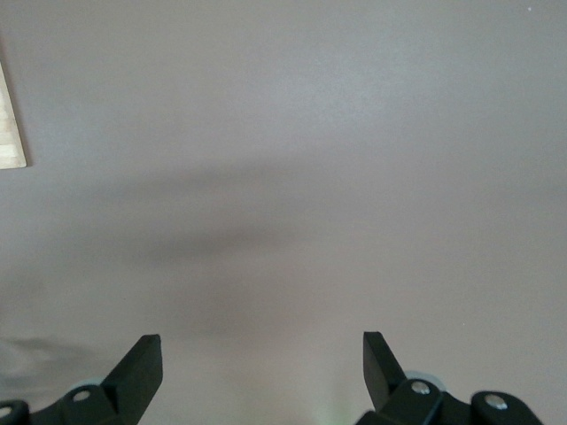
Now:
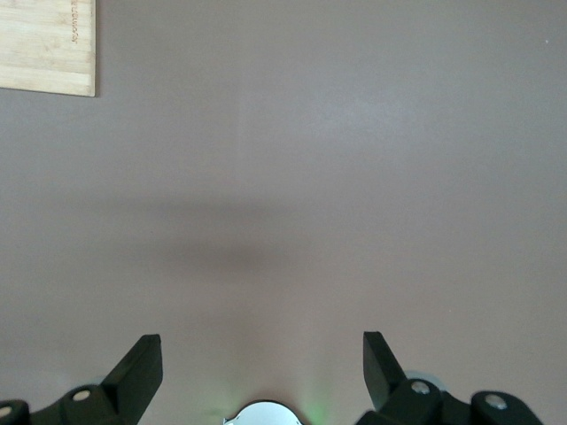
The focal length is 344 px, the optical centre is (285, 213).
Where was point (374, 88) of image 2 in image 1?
[336, 100]
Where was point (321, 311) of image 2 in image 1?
[322, 348]
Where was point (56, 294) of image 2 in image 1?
[38, 378]
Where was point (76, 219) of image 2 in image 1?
[41, 299]
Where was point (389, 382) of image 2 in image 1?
on the gripper
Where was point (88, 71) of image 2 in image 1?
[10, 141]
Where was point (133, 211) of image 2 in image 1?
[99, 280]
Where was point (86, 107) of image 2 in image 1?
[21, 179]
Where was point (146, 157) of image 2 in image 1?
[99, 221]
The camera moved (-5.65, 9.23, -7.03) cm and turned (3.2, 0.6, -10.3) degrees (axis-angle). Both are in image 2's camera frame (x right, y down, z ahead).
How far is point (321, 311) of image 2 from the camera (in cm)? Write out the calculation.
In image 1: (322, 348)
Lens distortion: small
Without the rotation = (322, 348) rotated by (-3.2, -0.6, 10.3) degrees = (292, 375)
Disparity in y = 375 − 311 = 64 px
Pixels from centre = 375 − 213 = 162 px
Depth = (focal length × move down − pixels from centre × move ahead) / disparity = (344 × 9.23 − 162 × (-7.03)) / 64 = (3175.12 − (-1138.86)) / 64 = 4313.98 / 64 = 67.4 cm
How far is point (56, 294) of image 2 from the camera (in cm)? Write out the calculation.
In image 1: (38, 378)
Lens distortion: small
Without the rotation = (38, 378) rotated by (-3.2, -0.6, 10.3) degrees = (-2, 354)
Disparity in y = 354 − 294 = 60 px
Pixels from centre = 354 − 213 = 141 px
Depth = (focal length × move down − pixels from centre × move ahead) / disparity = (344 × 9.23 − 141 × (-7.03)) / 60 = (3175.12 − (-991.23)) / 60 = 4166.35 / 60 = 69.4 cm
